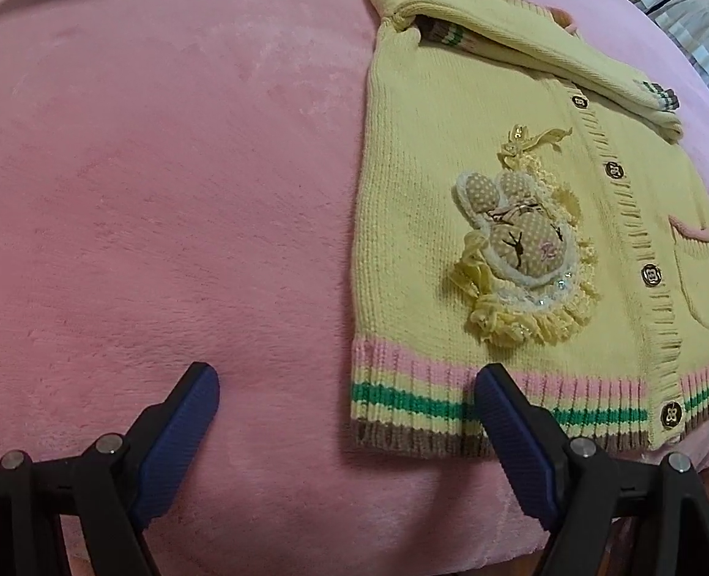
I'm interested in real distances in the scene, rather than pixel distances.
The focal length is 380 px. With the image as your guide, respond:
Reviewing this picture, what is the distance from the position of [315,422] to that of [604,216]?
177 mm

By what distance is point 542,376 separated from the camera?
125 mm

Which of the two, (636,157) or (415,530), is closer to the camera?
(415,530)

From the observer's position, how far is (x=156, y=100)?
5.87 inches

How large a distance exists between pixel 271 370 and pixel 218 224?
5.7cm

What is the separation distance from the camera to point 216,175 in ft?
0.45

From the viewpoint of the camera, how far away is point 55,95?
0.14 meters

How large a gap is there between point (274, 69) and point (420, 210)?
11.3 cm

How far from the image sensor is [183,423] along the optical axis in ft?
0.28

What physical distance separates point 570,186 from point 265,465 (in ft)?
0.63

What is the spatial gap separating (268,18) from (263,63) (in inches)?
2.68

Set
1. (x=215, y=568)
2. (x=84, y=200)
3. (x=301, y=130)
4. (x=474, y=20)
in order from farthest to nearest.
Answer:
(x=474, y=20)
(x=301, y=130)
(x=84, y=200)
(x=215, y=568)

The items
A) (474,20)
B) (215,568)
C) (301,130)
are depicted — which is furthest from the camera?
(474,20)

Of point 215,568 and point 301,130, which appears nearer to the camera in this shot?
point 215,568

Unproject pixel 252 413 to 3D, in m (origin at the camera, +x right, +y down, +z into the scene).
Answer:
(-0.031, 0.039, 0.108)

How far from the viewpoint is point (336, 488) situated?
0.346ft

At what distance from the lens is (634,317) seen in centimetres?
14.4

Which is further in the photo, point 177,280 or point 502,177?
point 502,177

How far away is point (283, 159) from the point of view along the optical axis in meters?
0.15

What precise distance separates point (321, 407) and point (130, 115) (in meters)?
0.16

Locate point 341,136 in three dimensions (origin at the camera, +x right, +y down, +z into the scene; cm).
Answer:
(-0.6, -6.7, 15.7)

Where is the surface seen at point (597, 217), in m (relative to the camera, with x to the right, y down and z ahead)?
(0.130, -0.036, 0.168)

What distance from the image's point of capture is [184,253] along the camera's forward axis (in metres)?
0.12
